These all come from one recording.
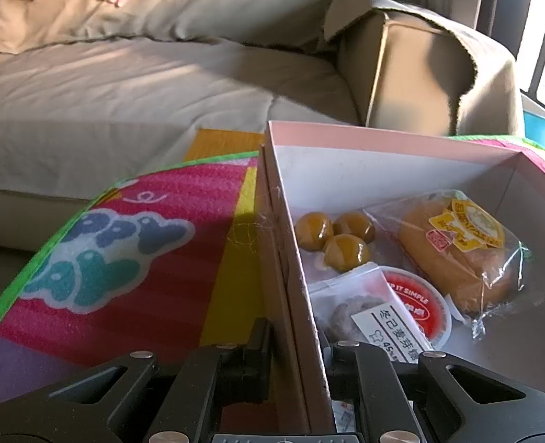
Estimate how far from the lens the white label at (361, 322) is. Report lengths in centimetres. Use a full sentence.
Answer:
Seen from the camera, the white label at (361, 322) lies at a depth of 16.4 centimeters.
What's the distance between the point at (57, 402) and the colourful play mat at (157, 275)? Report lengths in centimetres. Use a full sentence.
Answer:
The Euclidean distance from the point at (57, 402) to the colourful play mat at (157, 275) measures 14.7 centimeters.
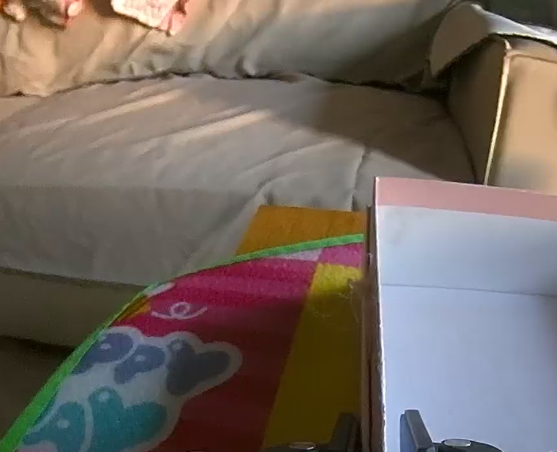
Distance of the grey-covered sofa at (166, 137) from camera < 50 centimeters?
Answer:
no
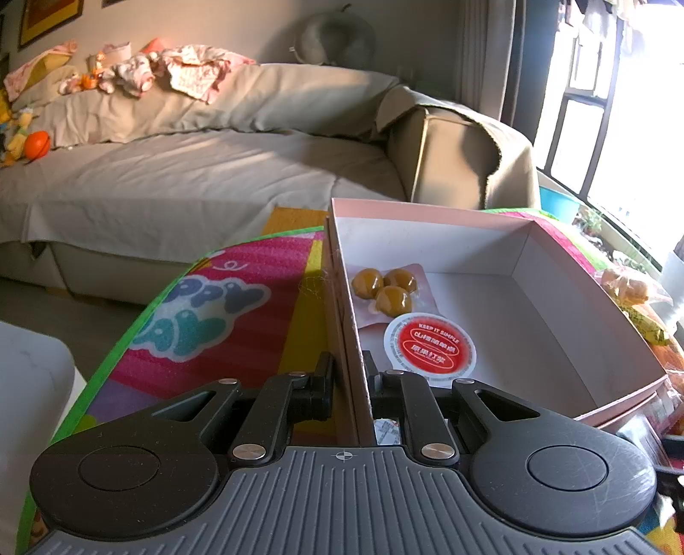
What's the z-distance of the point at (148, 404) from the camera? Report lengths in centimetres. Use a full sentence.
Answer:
From the lens, the point at (148, 404) is about 14.9 centimeters away.
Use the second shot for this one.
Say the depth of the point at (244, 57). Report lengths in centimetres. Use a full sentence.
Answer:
From the look of it, the point at (244, 57) is 117.1 centimeters from the camera.
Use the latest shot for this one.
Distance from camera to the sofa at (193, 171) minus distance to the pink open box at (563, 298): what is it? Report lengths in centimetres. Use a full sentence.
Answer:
The difference in camera distance, the sofa at (193, 171) minus the pink open box at (563, 298), is 46.6 centimeters.
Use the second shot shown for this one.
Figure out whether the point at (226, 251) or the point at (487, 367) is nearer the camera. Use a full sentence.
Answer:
Of the two, the point at (487, 367) and the point at (226, 251), the one nearest the camera is the point at (487, 367).
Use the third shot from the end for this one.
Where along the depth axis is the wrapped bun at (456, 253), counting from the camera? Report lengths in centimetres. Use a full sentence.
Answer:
Seen from the camera, the wrapped bun at (456, 253) lies at a depth of 20.5 centimeters.
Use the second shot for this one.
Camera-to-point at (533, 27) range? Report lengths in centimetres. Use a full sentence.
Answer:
The camera is separated from the point at (533, 27) by 80.1 centimeters.
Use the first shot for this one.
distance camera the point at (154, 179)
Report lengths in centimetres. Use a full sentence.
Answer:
The camera is separated from the point at (154, 179) by 28.9 centimeters.
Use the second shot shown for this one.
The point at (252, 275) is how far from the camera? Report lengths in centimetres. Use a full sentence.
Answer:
From the look of it, the point at (252, 275) is 28.7 centimeters from the camera.
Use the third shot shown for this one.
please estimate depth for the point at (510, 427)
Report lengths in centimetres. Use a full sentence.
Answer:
The point at (510, 427) lies at roughly 6.1 centimeters from the camera.
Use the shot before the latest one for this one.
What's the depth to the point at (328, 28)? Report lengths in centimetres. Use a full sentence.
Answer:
The depth of the point at (328, 28) is 110.4 centimeters.
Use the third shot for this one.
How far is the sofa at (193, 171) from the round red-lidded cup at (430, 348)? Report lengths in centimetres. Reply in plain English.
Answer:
Straight-line distance, the sofa at (193, 171) to the round red-lidded cup at (430, 348): 71.8 centimeters.
